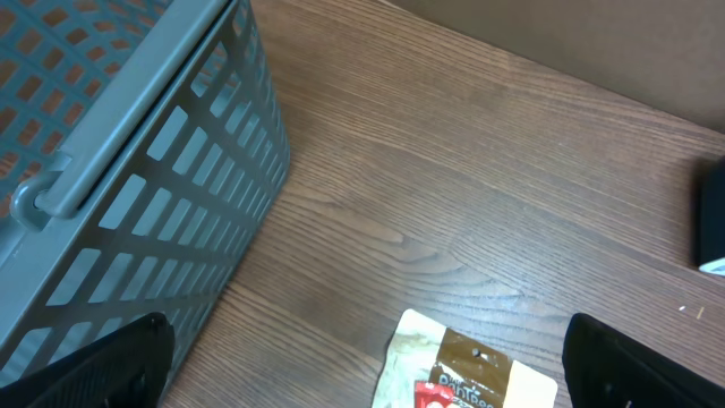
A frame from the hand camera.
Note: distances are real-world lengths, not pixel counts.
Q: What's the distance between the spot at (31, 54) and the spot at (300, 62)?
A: 24.9 cm
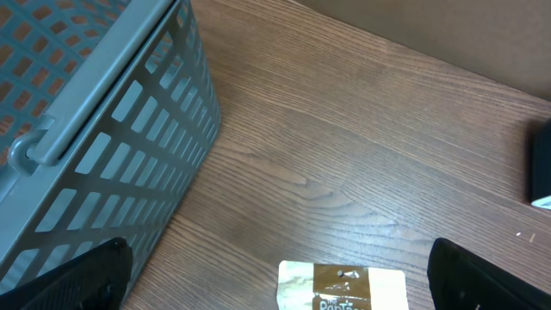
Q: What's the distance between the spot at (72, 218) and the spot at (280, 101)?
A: 31.0 cm
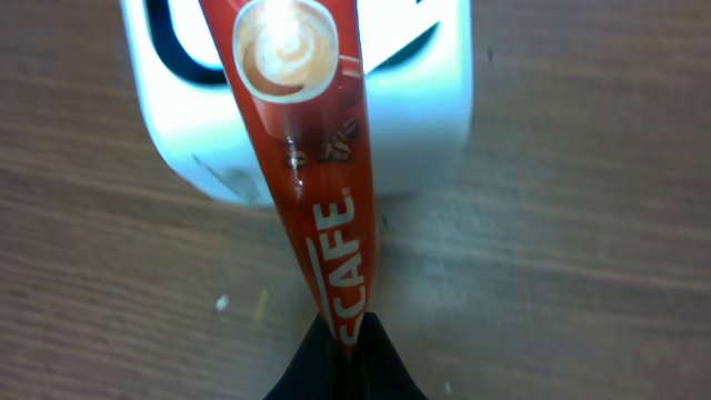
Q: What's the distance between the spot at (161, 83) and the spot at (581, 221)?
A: 15.2 cm
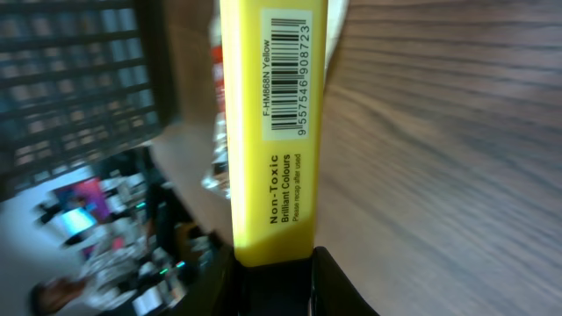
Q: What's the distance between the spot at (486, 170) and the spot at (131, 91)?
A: 42.9 cm
